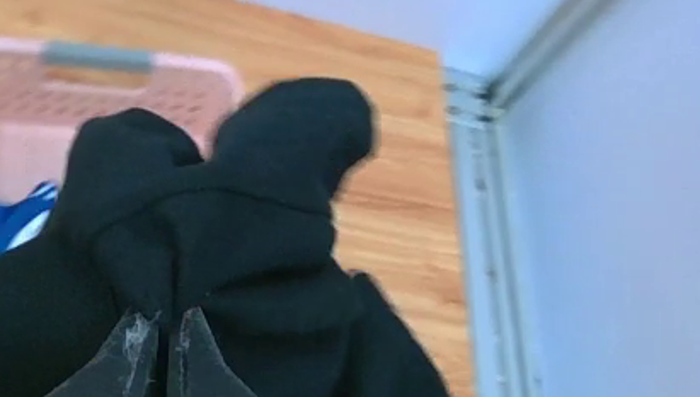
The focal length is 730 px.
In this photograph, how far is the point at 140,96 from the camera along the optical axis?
1.782 ft

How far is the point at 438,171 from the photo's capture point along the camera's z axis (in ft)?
2.30

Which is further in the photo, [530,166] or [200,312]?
[530,166]

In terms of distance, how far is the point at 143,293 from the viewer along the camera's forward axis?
13.9 centimetres

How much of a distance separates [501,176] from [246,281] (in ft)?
2.12

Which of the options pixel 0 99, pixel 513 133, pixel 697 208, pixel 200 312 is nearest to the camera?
pixel 200 312

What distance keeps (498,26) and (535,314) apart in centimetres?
28.0

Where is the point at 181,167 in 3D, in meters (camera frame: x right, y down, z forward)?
(-0.040, -0.007, 0.169)

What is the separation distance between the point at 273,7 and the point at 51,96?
27.4cm

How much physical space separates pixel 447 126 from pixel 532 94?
0.11m

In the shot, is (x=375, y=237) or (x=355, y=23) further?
(x=355, y=23)

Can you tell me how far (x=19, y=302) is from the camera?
0.471 feet

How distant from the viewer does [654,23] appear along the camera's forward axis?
659 mm

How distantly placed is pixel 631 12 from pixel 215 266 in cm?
61.8

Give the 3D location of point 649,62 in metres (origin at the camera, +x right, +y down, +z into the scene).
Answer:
(0.236, -0.109, 0.655)

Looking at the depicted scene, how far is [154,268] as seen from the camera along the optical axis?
0.475 feet

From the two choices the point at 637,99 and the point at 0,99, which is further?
the point at 637,99

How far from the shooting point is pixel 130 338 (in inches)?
4.45

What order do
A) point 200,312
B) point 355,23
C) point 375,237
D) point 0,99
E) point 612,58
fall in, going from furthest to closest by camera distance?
1. point 355,23
2. point 612,58
3. point 375,237
4. point 0,99
5. point 200,312

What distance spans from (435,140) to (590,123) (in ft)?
0.43

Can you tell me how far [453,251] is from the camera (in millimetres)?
660

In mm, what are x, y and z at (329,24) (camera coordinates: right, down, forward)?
(-23, -172, 746)

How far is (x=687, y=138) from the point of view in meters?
0.60
